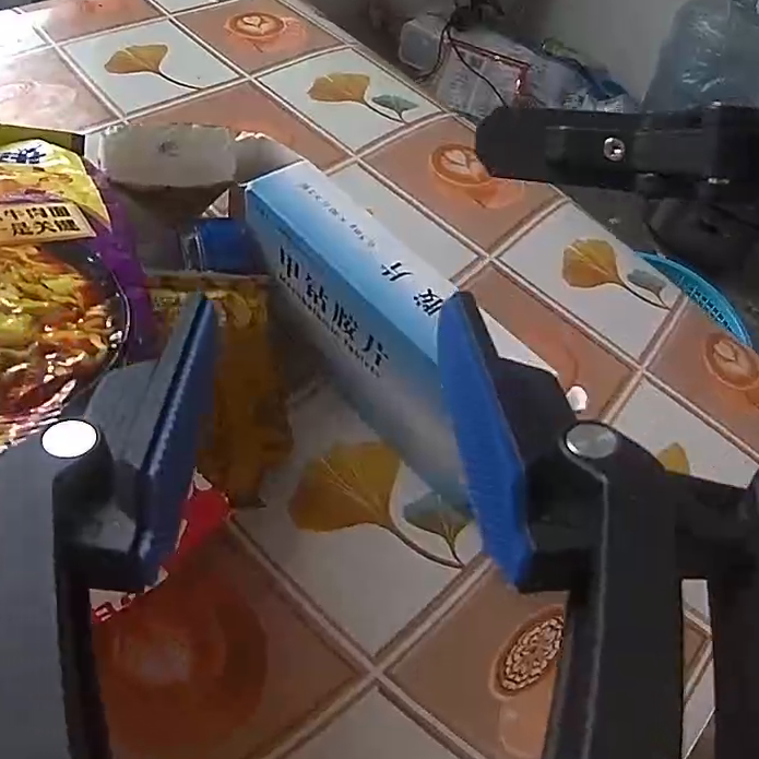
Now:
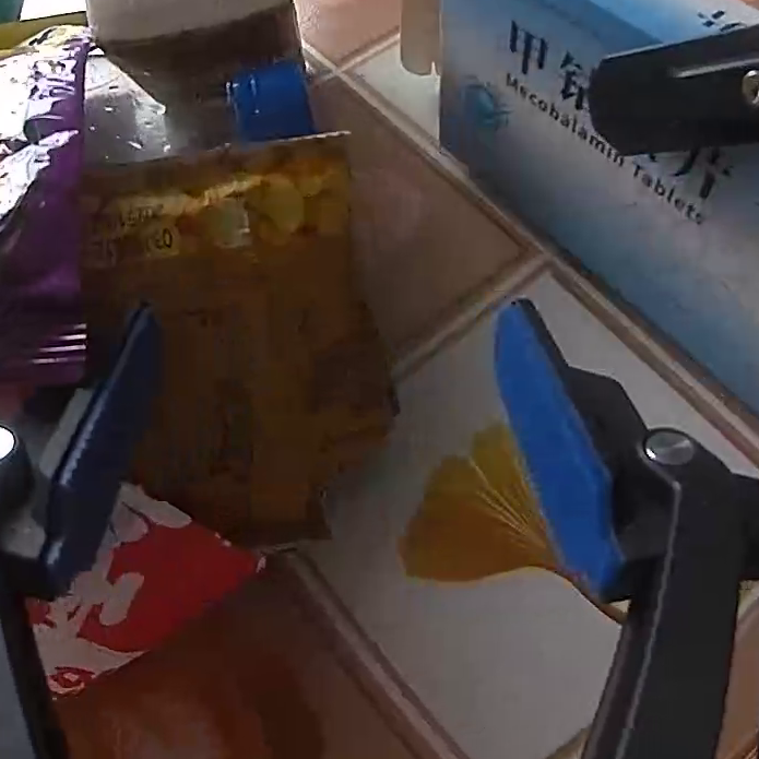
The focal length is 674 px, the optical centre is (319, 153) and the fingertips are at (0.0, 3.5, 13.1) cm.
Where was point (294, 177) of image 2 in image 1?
[243, 295]
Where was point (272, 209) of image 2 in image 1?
[234, 310]
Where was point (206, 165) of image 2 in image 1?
[195, 279]
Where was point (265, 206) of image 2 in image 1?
[231, 308]
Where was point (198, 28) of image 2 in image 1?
[177, 186]
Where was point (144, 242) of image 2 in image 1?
[166, 311]
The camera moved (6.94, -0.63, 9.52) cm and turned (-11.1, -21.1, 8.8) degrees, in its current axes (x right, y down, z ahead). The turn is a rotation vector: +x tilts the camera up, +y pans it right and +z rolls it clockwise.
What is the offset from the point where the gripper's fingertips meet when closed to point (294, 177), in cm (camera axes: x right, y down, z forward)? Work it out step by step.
Match in image 1: (243, 295)
Lens distortion: small
Corrected for the turn = (243, 295) rotated by (11.1, 21.1, -8.8) degrees = (507, 154)
Shift in x = 507 - 294 = 213 px
Pixels from centre = 507 - 319 = 188 px
Depth = (focal length * move right - pixels from centre * move ahead) / shift = (674 * 6.94 - 188 * 9.52) / 213 = (4677.56 - 1789.76) / 213 = 2887.8 / 213 = 13.6 cm
Right of the camera = (x - centre x) * depth / focal length = (294 - 319) * 13.6 / 674 = -0.5 cm
Down from the camera = (y - centre y) * depth / focal length = (177 - 153) * 13.6 / 674 = 0.5 cm
Offset = (right, down, depth) - fingertips = (-0.5, 0.5, 13.6) - (0.0, 3.5, 13.1) = (-0.5, -3.0, 0.5) cm
Would the fingertips close on that exact spot? no
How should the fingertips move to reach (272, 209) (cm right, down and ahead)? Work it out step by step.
Match in image 1: (234, 310)
Lens distortion: small
Corrected for the turn = (234, 310) rotated by (11.1, 21.1, -8.8) degrees = (500, 170)
Shift in x = 500 - 272 = 228 px
Pixels from centre = 500 - 319 = 181 px
Depth = (focal length * move right - pixels from centre * move ahead) / shift = (674 * 6.94 - 181 * 9.52) / 228 = (4677.56 - 1723.12) / 228 = 2954.44 / 228 = 13.0 cm
Right of the camera = (x - centre x) * depth / focal length = (272 - 319) * 13.0 / 674 = -0.9 cm
Down from the camera = (y - centre y) * depth / focal length = (209 - 153) * 13.0 / 674 = 1.1 cm
Offset = (right, down, depth) - fingertips = (-0.9, 1.1, 13.0) - (0.0, 3.5, 13.1) = (-0.9, -2.4, -0.1) cm
Would the fingertips close on that exact spot? no
